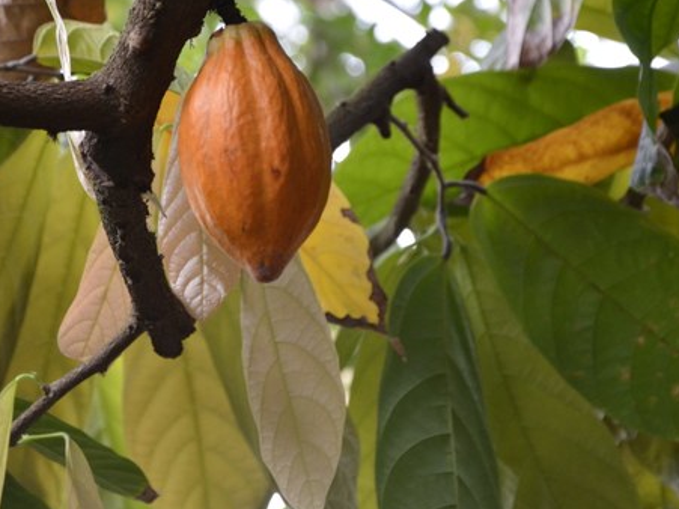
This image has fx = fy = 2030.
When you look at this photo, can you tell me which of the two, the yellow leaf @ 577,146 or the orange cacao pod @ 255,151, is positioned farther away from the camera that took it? yellow leaf
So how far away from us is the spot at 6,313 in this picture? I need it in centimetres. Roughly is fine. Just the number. 151
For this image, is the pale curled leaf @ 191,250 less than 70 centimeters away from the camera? No
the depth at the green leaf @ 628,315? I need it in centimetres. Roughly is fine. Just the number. 145
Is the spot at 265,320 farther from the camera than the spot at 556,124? No
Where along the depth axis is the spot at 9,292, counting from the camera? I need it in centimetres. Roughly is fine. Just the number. 151
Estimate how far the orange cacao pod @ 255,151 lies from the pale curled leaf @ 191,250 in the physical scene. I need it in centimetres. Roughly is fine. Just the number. 15
